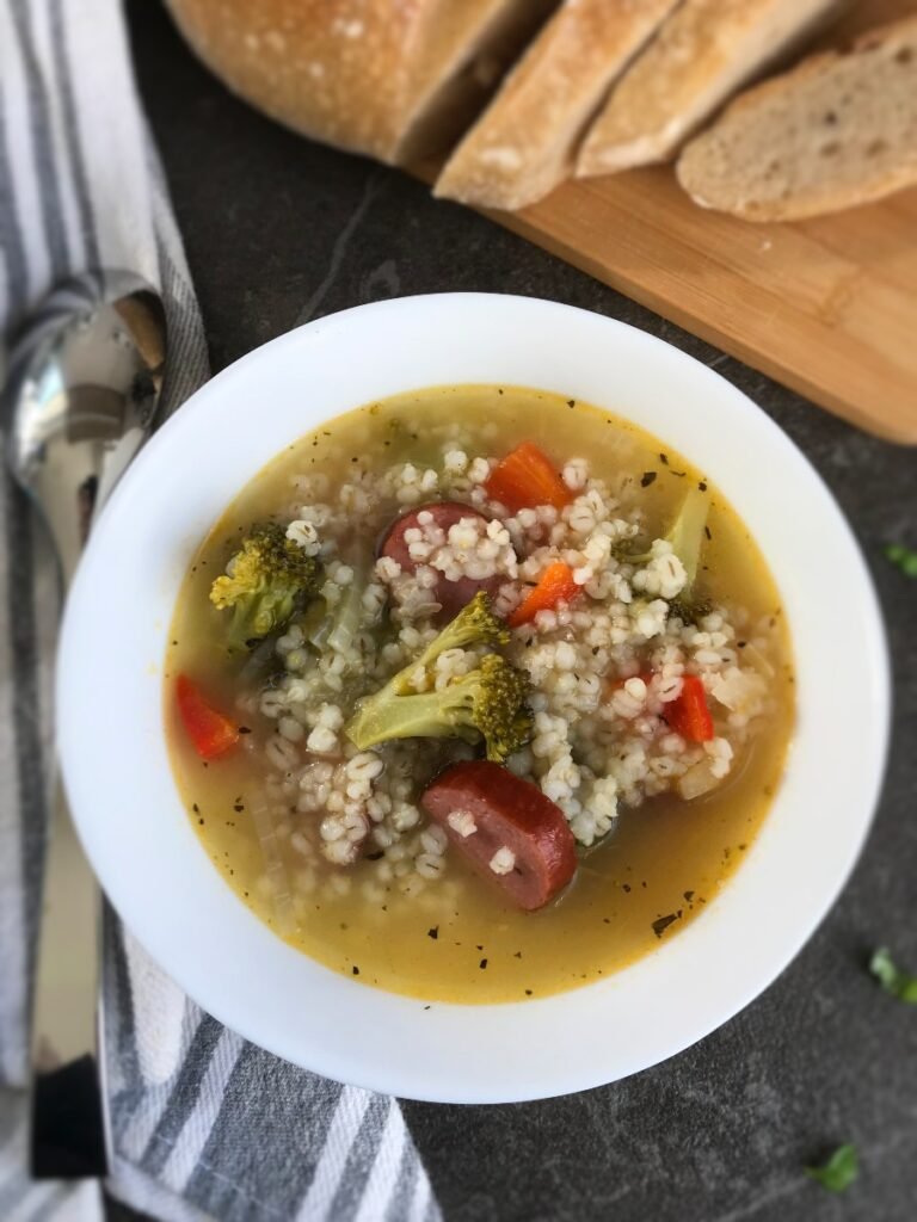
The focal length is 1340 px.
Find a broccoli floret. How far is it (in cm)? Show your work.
Pixel: (459, 701)
Edge pixels: (349, 734), (519, 671)
Apparent size = sqrt((519 - 349)**2 + (734 - 671)**2) = 181 px
Real size ~ 4.8 cm
Distance = focal length * real size / apparent size = 1340 * 4.8 / 181 = 35.5 cm
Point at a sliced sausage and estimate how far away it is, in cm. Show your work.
Pixel: (505, 829)
Edge pixels: (442, 772), (565, 884)
Apparent size = sqrt((565 - 442)**2 + (884 - 772)**2) = 166 px
Real size ~ 4.4 cm
Distance = focal length * real size / apparent size = 1340 * 4.4 / 166 = 35.5 cm
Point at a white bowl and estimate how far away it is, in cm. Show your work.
Pixel: (351, 1008)
Edge pixels: (69, 617), (877, 795)
Apparent size = sqrt((877 - 69)**2 + (795 - 617)**2) = 827 px
Real size ~ 21.9 cm
Distance = focal length * real size / apparent size = 1340 * 21.9 / 827 = 35.5 cm
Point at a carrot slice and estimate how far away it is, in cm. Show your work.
Pixel: (527, 480)
Edge pixels: (491, 473), (572, 494)
Apparent size = sqrt((572 - 491)**2 + (494 - 473)**2) = 84 px
Real size ~ 2.4 cm
Distance = focal length * real size / apparent size = 1340 * 2.4 / 84 = 38.3 cm
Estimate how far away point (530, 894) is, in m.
0.362
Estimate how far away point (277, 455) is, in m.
0.370
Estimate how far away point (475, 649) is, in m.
0.358
